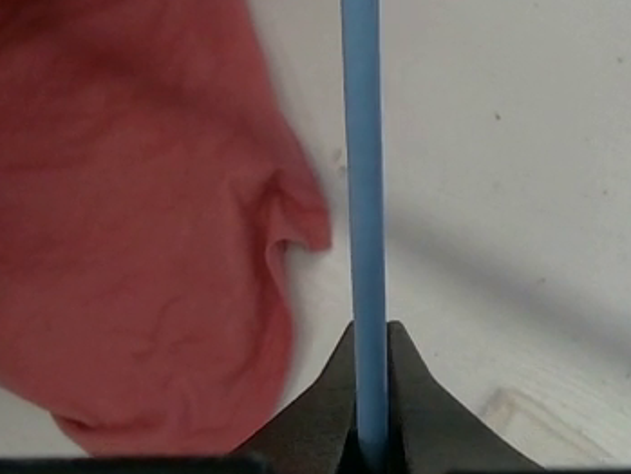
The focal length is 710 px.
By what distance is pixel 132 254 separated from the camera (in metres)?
0.437

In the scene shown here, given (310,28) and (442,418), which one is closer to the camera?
(442,418)

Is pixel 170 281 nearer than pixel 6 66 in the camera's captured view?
Yes

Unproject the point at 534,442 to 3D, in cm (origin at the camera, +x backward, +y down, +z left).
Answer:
(-36.9, 11.0, -11.7)

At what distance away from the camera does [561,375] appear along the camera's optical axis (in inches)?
14.85

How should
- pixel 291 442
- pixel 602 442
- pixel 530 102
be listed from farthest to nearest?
pixel 530 102, pixel 602 442, pixel 291 442

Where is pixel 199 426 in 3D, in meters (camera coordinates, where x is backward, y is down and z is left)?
(-0.398, 0.104, 0.063)

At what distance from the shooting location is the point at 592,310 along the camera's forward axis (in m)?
0.382

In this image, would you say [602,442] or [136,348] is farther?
[136,348]

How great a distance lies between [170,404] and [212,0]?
0.246 m

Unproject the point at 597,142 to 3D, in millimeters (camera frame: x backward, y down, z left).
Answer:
(-404, -56, -166)

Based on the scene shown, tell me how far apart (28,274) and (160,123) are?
12.2 cm

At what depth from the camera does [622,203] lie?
392 mm

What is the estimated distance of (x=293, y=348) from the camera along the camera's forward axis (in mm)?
406

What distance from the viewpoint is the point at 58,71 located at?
0.475 meters

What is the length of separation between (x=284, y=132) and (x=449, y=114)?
0.330ft

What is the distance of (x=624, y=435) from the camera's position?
36.3 centimetres

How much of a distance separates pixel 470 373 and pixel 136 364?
192 millimetres

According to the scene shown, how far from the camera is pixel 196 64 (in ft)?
1.431

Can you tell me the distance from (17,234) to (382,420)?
1.361ft

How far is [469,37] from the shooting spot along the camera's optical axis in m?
0.437

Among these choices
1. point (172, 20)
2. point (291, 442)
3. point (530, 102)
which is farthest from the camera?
point (172, 20)
